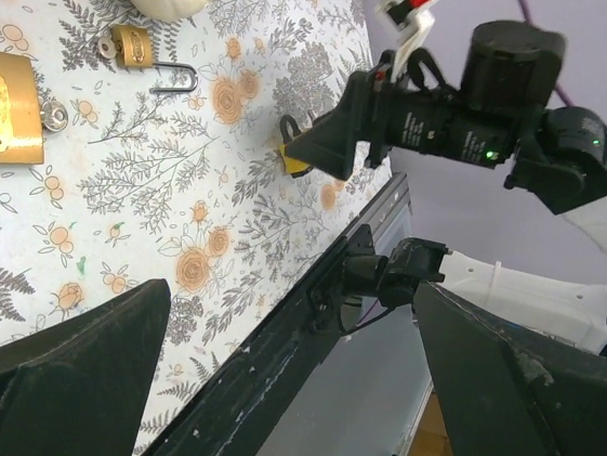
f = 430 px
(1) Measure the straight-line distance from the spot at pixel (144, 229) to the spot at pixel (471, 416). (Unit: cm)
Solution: 30.6 cm.
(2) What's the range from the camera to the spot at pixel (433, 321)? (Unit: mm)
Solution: 133 mm.
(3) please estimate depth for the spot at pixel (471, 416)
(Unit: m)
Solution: 0.104 m.
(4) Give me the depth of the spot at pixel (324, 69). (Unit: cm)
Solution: 58.3 cm.
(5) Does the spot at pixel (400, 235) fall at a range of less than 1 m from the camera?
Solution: Yes.
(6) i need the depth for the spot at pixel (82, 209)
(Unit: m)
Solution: 0.307 m.
